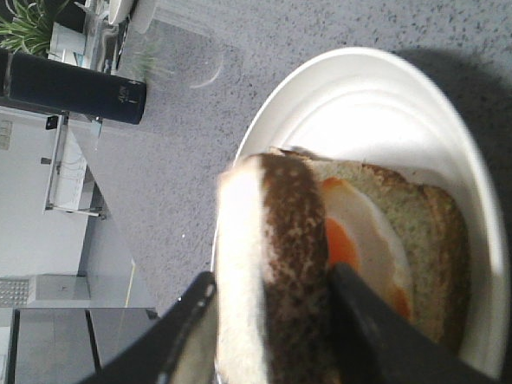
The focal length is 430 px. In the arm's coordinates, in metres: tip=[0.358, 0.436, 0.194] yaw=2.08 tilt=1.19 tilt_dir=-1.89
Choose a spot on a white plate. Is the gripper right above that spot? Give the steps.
White plate: pixel (356, 103)
Where the gripper would land: (279, 301)
Gap right in the picture ≈ -0.032 m (as if seen from straight overhead; perspective puts the point's pixel right of the landing spot)
Gap up in the picture ≈ 0.103 m
Picture right, in the arm's axes = (cos(yaw), sin(yaw)) = (cos(2.08), sin(2.08)) = (-0.487, 0.873)
Picture up, in the arm's axes = (-sin(yaw), cos(yaw)) = (-0.873, -0.487)
Move = gap right * picture right + gap up * picture up = -0.032 * (-0.487, 0.873) + 0.103 * (-0.873, -0.487) = (-0.074, -0.078) m
New position = tip + move = (0.358, 0.436) + (-0.074, -0.078) = (0.284, 0.358) m
Distance to move = sqrt((-0.074)^2 + (-0.078)^2) = 0.108 m
Lined up (within 0.02 m)? 0.108 >= 0.02, so no
